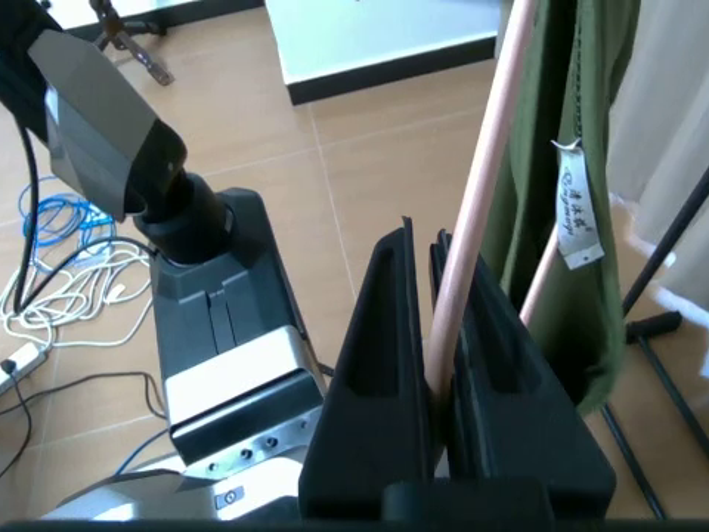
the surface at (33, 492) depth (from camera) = 1.20 m.
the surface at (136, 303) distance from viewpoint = 1.47 m.
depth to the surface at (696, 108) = 0.92 m.
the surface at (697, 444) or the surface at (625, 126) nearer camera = The surface at (697, 444).
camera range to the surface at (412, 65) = 1.92 m.
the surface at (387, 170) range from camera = 1.65 m.
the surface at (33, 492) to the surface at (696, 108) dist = 1.73 m.
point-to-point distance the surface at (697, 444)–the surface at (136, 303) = 1.51 m.
